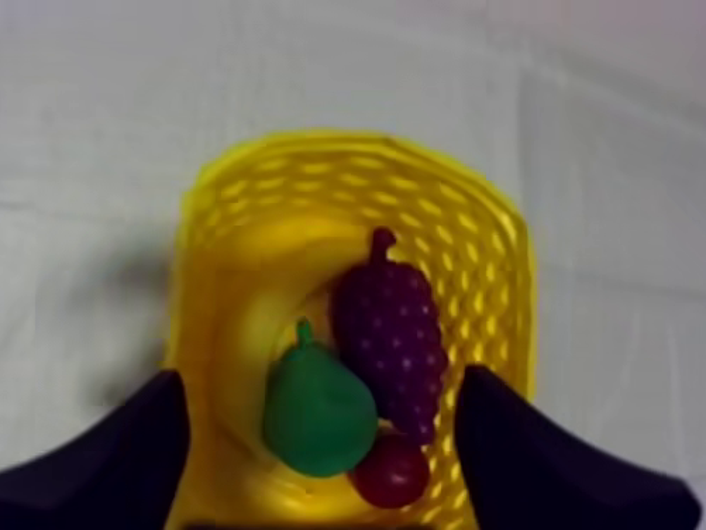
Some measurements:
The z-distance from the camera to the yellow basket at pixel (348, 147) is 26.5 cm.
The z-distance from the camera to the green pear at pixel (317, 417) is 26.2 cm.
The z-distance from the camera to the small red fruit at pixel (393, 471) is 26.5 cm.
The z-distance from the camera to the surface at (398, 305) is 30.8 cm.
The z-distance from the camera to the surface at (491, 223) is 29.7 cm.
